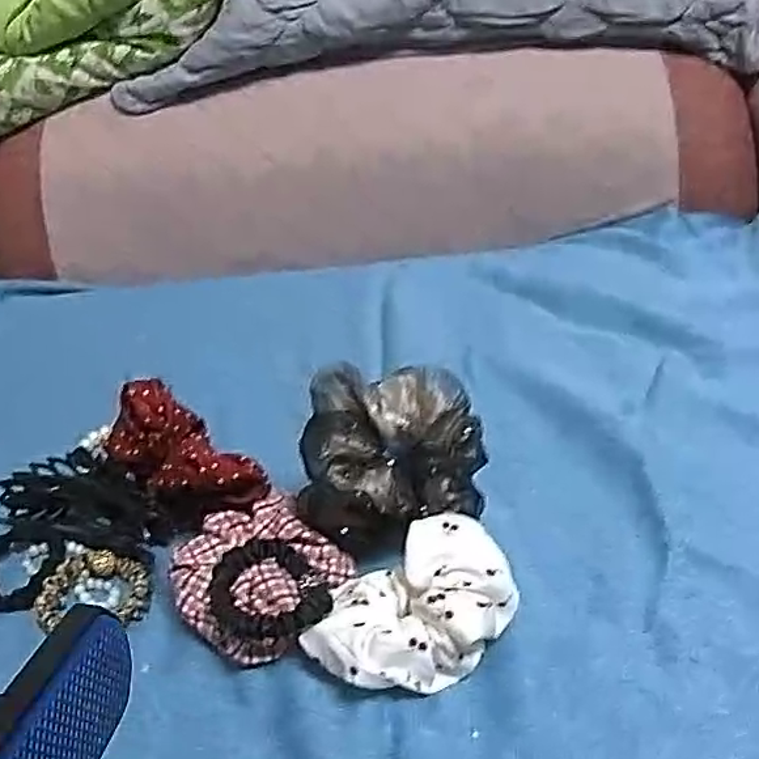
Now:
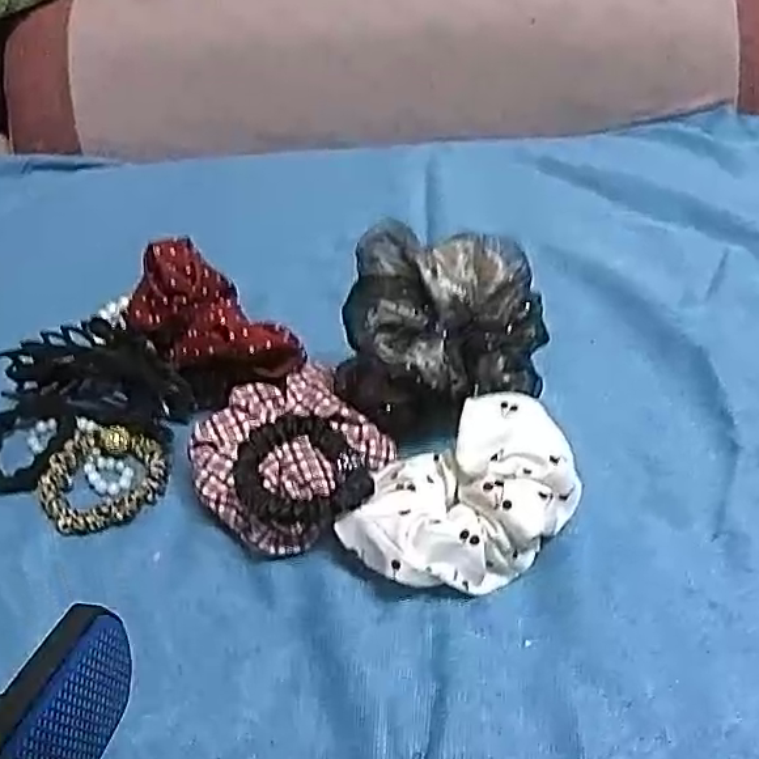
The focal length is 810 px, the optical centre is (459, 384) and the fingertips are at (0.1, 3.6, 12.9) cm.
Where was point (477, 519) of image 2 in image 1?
[425, 628]
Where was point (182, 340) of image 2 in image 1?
[158, 472]
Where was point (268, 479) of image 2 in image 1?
[240, 598]
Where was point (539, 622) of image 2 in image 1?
[485, 715]
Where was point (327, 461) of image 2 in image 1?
[292, 580]
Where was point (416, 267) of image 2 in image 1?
[363, 403]
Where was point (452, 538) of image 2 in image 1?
[402, 646]
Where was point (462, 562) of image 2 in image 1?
[413, 665]
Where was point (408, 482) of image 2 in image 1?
[363, 597]
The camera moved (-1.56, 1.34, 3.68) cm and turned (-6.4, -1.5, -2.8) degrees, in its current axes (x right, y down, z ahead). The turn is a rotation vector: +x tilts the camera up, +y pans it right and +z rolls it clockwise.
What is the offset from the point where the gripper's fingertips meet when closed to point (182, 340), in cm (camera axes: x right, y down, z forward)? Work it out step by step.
In image 1: (158, 472)
Lens distortion: too large to triangulate
Estimated depth ≈ 34.4 cm
Right of the camera ≈ -12.3 cm
Down from the camera ≈ -1.9 cm
From the fingertips = (right, down, depth) − fingertips = (-12.3, -1.9, 34.4) − (0.1, 3.6, 12.9) = (-12.4, -5.5, 21.5) cm
Is that point where the fingertips would close? no
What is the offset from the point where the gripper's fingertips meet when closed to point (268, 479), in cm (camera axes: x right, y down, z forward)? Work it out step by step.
In image 1: (240, 598)
Lens distortion: too large to triangulate
Estimated depth ≈ 29.2 cm
Right of the camera ≈ -7.1 cm
Down from the camera ≈ 3.5 cm
From the fingertips = (right, down, depth) − fingertips = (-7.1, 3.5, 29.2) − (0.1, 3.6, 12.9) = (-7.2, -0.1, 16.3) cm
Is that point where the fingertips would close? no
